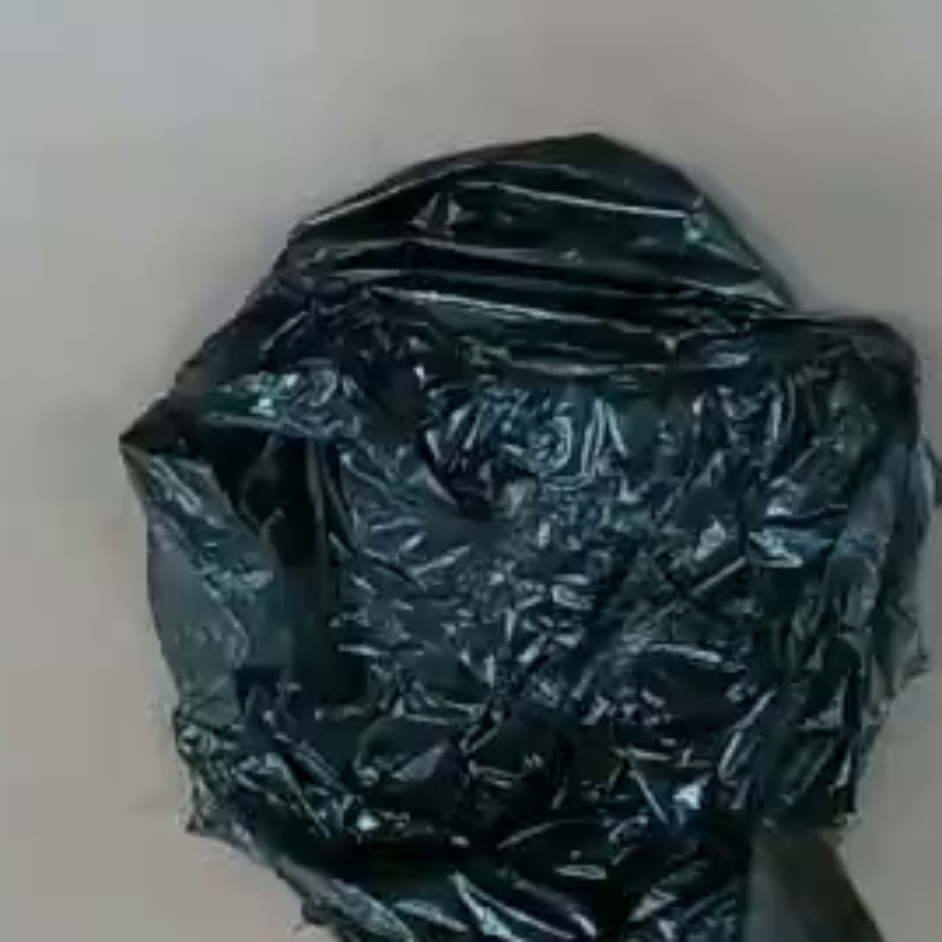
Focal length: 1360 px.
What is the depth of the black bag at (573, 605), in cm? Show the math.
Actual size ≈ 33.2 cm
Edge pixels: (213, 335), (849, 812)
Size in the image = √((849 - 213)² + (812 - 335)²) = 795 px
Distance = focal length · actual size / size in the image = 1360 · 33.2 / 795 = 56.8 cm
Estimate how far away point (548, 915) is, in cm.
59.4
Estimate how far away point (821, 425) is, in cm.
55.7
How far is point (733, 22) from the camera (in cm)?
55.1
